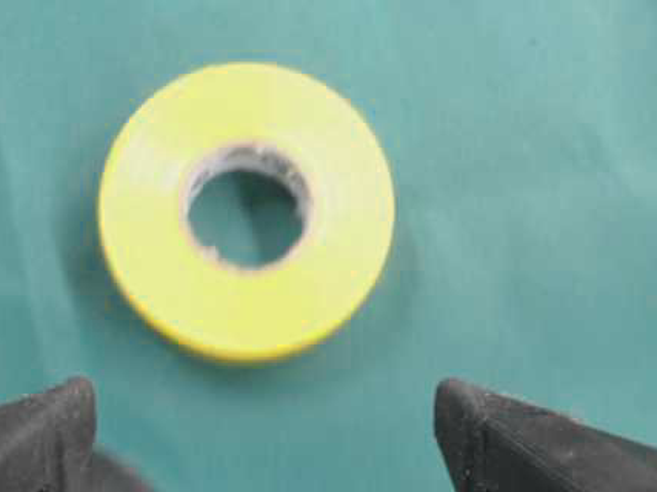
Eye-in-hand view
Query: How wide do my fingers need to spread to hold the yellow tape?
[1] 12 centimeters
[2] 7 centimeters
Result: [2]
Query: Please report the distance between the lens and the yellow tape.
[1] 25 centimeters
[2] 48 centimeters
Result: [1]
